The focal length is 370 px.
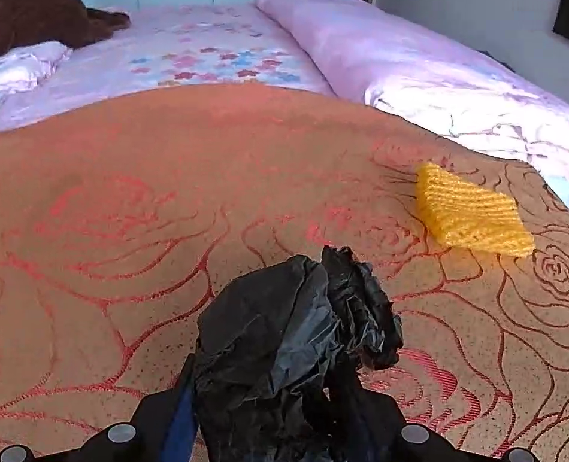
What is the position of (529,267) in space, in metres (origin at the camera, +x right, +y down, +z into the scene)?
(0.162, 0.019, 0.204)

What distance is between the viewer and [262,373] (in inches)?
3.26

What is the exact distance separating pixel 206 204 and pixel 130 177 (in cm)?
5.7

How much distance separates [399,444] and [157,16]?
192.3 centimetres

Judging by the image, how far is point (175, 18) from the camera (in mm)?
1443

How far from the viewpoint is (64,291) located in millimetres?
143

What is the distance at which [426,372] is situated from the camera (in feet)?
0.46

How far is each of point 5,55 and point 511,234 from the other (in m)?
1.29

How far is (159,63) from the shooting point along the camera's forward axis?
0.85m

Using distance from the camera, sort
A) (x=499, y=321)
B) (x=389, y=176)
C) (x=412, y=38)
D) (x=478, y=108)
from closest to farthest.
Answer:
(x=499, y=321) < (x=389, y=176) < (x=478, y=108) < (x=412, y=38)

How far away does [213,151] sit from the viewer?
0.809ft

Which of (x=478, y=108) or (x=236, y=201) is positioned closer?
(x=236, y=201)

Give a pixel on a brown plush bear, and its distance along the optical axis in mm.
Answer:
[20, 8], 854 mm

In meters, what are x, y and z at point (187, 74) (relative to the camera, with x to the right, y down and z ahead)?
(-0.216, -0.366, 0.780)

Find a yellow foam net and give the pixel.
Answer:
[472,218]

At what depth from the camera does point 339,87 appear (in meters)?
0.69

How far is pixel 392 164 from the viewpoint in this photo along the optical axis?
0.27 meters

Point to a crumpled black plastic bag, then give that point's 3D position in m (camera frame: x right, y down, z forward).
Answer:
(296,385), at (0.003, 0.038, 0.085)

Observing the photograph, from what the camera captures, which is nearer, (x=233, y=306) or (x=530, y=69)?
(x=233, y=306)

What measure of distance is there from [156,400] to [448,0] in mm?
3403
